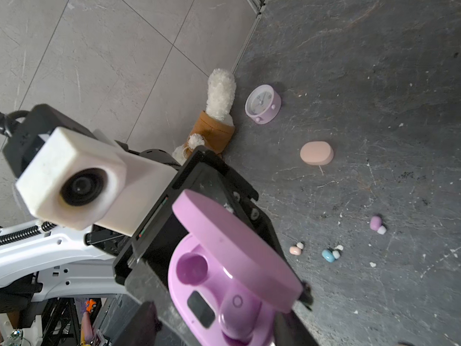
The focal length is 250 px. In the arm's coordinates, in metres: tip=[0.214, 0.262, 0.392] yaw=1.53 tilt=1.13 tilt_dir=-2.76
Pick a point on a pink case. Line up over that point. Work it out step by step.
Pink case: pixel (225, 263)
Going straight down, the gripper lands at: (228, 315)
Offset right in the image ≈ 0.016 m
Offset up in the image ≈ 0.014 m
Image right, in the arm's axes = (cos(yaw), sin(yaw)) = (cos(1.53), sin(1.53)) = (0.041, 0.999)
Image up, in the arm's axes = (-sin(yaw), cos(yaw)) = (-0.999, 0.041)
Move = offset right × image right + offset up × image up = 0.016 × (0.041, 0.999) + 0.014 × (-0.999, 0.041) = (-0.013, 0.017) m
New position = tip + move = (0.214, 0.262) + (-0.013, 0.017) = (0.201, 0.279) m
Distance to move = √((-0.013)² + 0.017²) = 0.021 m
Lined up before moving (within 0.02 m)? 0.021 ≥ 0.02, so no
